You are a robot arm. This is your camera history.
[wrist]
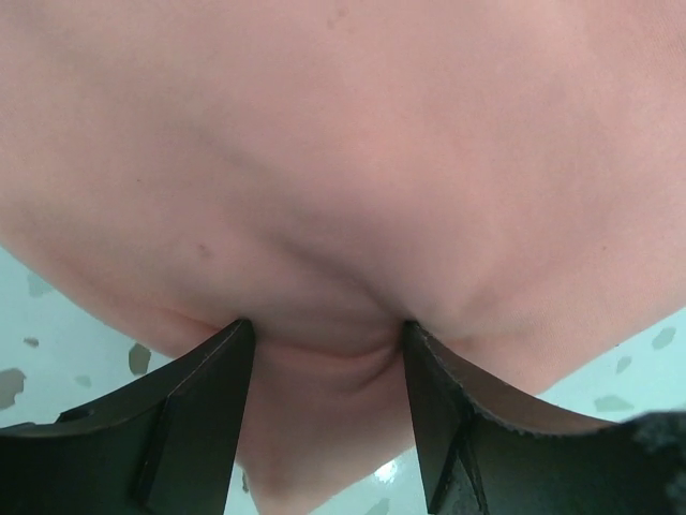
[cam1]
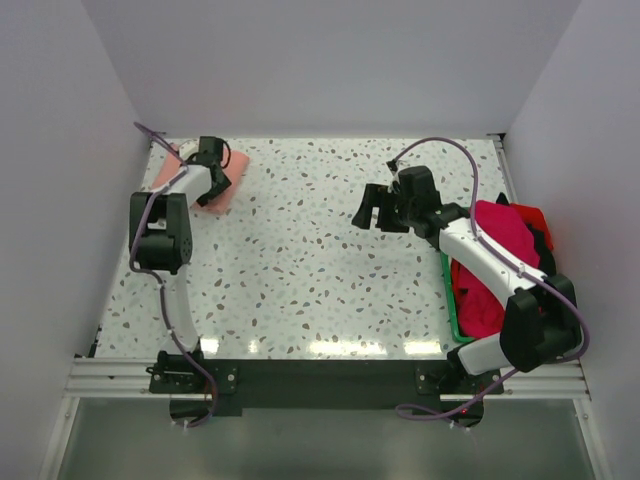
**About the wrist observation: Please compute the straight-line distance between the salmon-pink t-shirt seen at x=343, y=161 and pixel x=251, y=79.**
approx. 3.9 centimetres

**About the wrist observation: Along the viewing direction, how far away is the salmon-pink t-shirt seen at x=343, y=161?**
approx. 13.8 centimetres

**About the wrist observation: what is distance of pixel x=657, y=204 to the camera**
approx. 14.8 centimetres

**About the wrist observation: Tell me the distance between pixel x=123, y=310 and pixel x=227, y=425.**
approx. 6.4 centimetres

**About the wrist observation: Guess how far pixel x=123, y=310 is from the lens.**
approx. 14.8 centimetres

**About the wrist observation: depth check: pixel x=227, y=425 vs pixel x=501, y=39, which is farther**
pixel x=501, y=39

